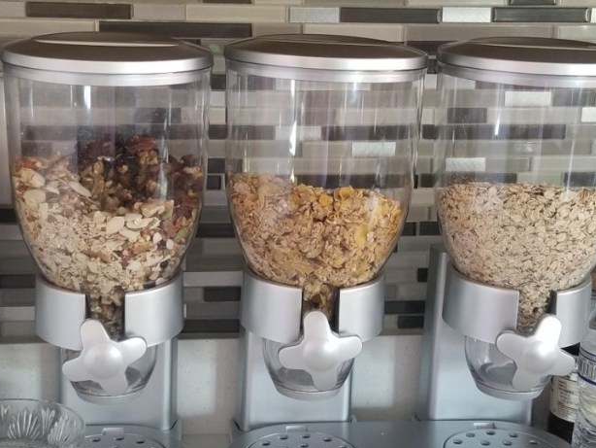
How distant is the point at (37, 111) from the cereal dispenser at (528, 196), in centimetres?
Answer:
About 39.1 cm
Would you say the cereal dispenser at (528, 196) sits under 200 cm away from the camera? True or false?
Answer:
True
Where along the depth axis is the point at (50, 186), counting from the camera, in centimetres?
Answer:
About 114.0 cm
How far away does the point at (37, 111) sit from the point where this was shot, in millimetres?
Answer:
About 1144 mm
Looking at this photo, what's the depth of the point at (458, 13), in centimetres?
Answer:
About 132.1 cm
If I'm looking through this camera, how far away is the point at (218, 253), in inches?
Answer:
About 53.5 in
